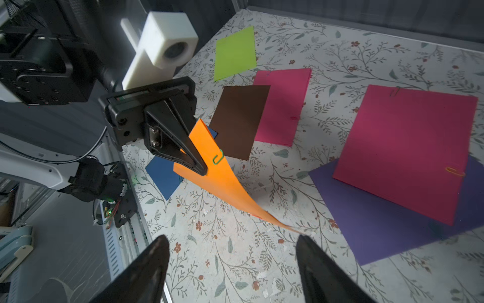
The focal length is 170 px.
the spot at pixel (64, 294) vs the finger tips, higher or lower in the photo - Lower.
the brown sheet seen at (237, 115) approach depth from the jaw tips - 0.390 m.
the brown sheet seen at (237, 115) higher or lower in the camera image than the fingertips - Higher.
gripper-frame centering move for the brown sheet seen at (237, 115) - Right by 0.005 m, down by 0.042 m.
